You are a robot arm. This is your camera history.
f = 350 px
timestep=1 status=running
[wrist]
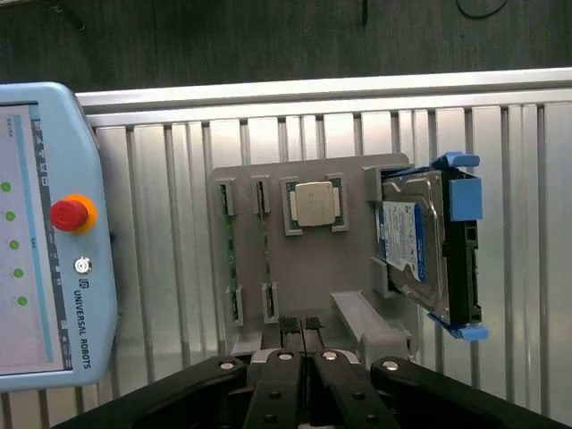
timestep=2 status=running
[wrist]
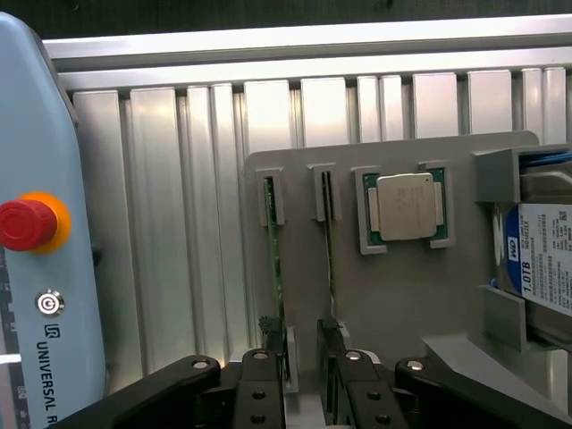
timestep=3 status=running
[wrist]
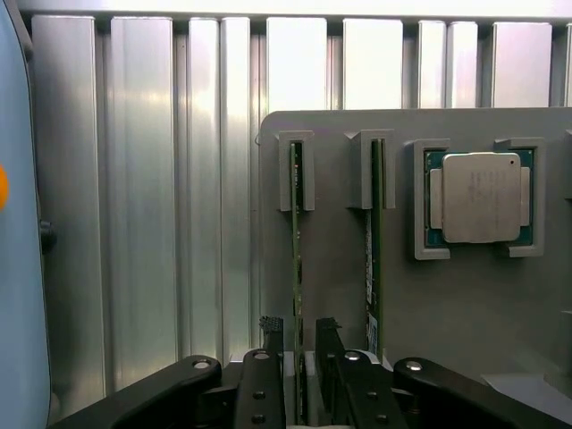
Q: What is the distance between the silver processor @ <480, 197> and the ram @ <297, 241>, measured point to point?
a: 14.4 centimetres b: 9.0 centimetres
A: b
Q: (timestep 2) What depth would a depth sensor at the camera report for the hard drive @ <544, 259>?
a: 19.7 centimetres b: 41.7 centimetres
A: a
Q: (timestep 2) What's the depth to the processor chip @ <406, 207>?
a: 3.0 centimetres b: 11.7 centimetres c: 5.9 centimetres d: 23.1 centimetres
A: d
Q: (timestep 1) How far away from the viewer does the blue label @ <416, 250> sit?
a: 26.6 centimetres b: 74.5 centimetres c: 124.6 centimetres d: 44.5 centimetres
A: a
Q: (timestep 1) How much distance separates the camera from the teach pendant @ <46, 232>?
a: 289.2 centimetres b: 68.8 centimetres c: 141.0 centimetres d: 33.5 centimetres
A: d
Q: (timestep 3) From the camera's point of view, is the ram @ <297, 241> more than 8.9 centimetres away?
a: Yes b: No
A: a
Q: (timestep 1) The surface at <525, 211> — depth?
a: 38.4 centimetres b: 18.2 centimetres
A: a
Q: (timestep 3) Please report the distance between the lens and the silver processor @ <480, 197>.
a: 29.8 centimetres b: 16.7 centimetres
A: b
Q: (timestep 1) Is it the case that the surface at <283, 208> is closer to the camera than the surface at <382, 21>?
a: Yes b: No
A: a
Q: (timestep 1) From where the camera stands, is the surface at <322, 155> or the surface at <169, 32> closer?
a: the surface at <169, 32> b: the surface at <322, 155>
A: b
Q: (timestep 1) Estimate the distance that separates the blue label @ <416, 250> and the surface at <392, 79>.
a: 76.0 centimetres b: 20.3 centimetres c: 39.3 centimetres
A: b
